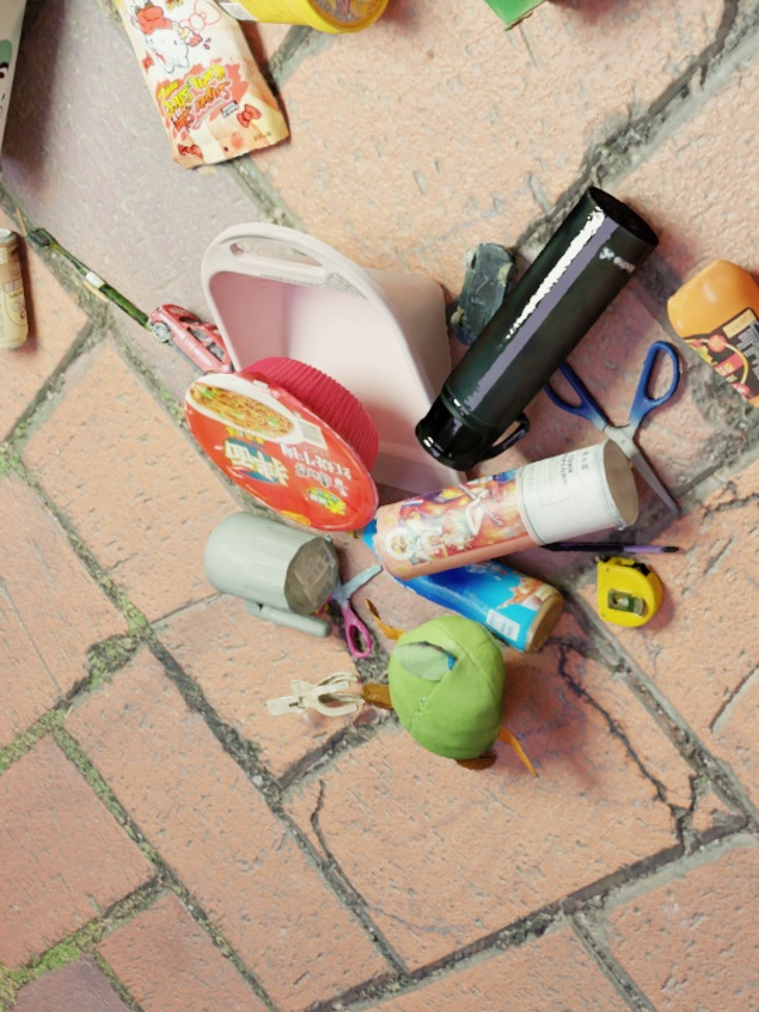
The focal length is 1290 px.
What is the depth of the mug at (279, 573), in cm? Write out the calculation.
Opposite edges: (206, 544), (336, 588)
True span parallel to the image plane ~ 13.4 cm
Span in pixels = sqrt((336 - 206)**2 + (588 - 544)**2) = 137 px
Depth = focal length * true span / span in pixels = 1290 * 13.4 / 137 = 126.2 cm
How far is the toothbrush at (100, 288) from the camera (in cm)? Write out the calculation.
Opposite edges: (30, 230), (170, 341)
True span parallel to the image plane ~ 17.7 cm
Span in pixels = sqrt((170 - 30)**2 + (341 - 230)**2) = 179 px
Depth = focal length * true span / span in pixels = 1290 * 17.7 / 179 = 127.6 cm
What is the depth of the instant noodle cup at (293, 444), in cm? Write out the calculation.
Opposite edges: (194, 381), (374, 514)
True span parallel to the image plane ~ 19.5 cm
Span in pixels = sqrt((374 - 194)**2 + (514 - 381)**2) = 224 px
Depth = focal length * true span / span in pixels = 1290 * 19.5 / 224 = 112.3 cm
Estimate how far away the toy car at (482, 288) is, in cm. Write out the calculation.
Opposite edges: (497, 243), (467, 345)
True span parallel to the image plane ~ 8.8 cm
Span in pixels = sqrt((497 - 467)**2 + (345 - 243)**2) = 106 px
Depth = focal length * true span / span in pixels = 1290 * 8.8 / 106 = 107.1 cm
